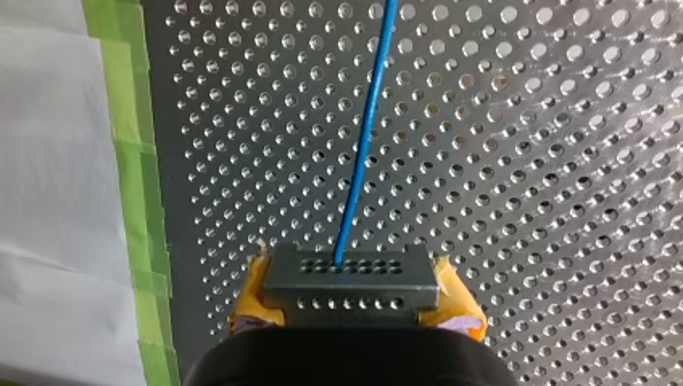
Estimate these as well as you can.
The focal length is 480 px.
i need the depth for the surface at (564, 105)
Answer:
It's roughly 0.299 meters from the lens.
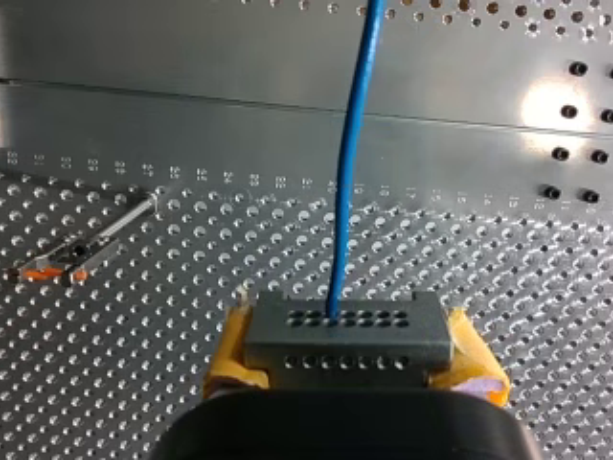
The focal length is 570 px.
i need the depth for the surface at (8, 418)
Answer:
It's roughly 0.512 meters from the lens.
